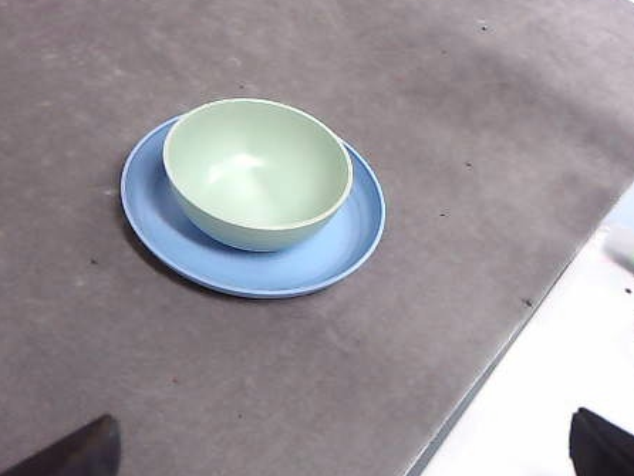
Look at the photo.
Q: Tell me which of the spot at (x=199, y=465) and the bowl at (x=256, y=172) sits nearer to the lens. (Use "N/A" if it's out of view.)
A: The spot at (x=199, y=465)
